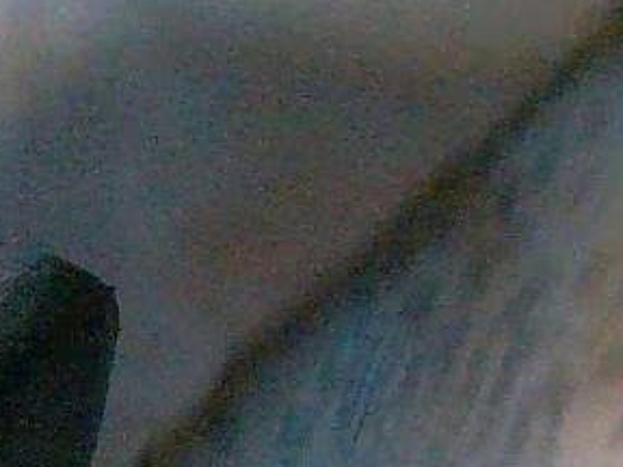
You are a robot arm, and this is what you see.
Q1. How long would a straight line from the spot at pixel column 615, row 310 to the spot at pixel column 476, row 297 be in inches?
A1. 1.2 inches

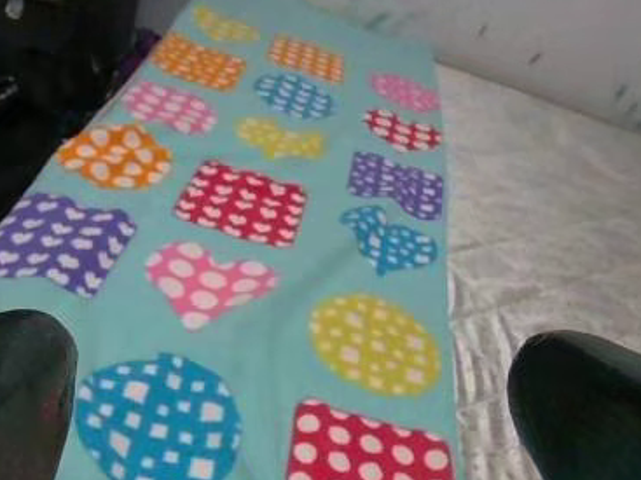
Q2. How long would a straight line from the spot at pixel column 55, row 425 to the spot at pixel column 393, row 325 be in inches?
A2. 25.2 inches

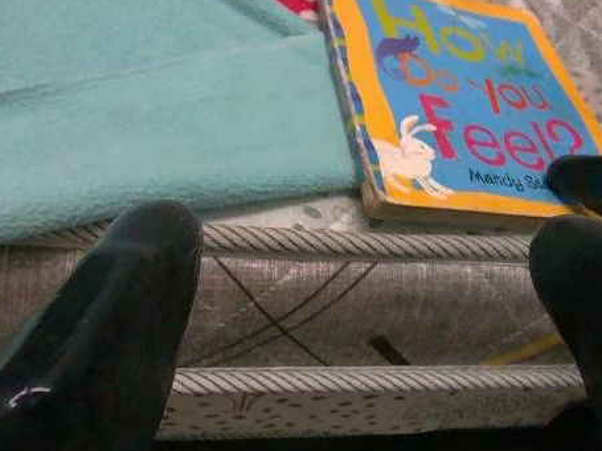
Q3. How long would a straight line from the spot at pixel column 102, row 50 to the spot at pixel column 406, row 33 be in inches?
A3. 6.5 inches

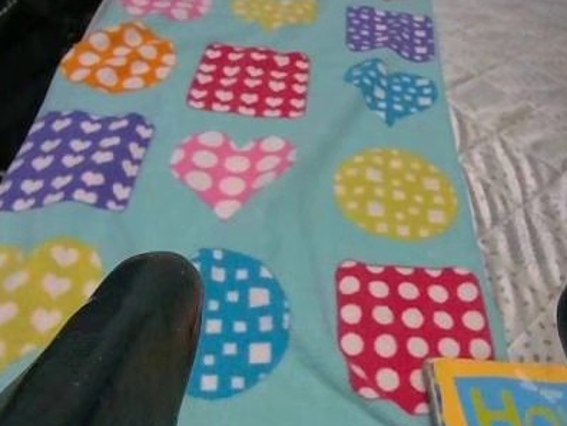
Q4. How long would a straight line from the spot at pixel column 385, row 35 to the spot at pixel column 364, row 398 be in inches?
A4. 22.5 inches

